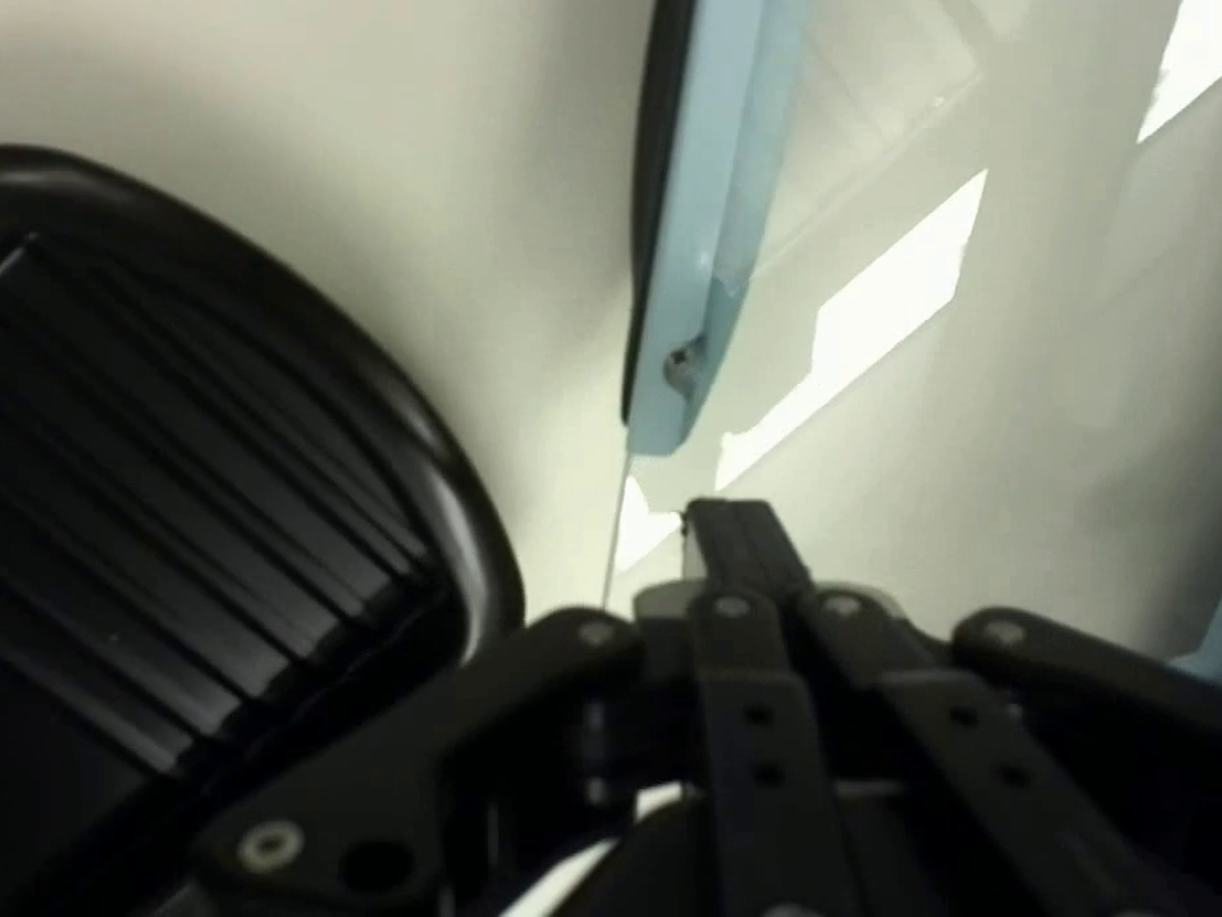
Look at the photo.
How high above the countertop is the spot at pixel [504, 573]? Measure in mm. 30 mm.
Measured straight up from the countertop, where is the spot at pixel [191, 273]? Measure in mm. 30 mm.
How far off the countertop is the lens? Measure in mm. 214 mm.
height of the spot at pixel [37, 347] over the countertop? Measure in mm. 0 mm.
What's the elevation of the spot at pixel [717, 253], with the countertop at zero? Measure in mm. 48 mm.
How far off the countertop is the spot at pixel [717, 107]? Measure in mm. 49 mm.
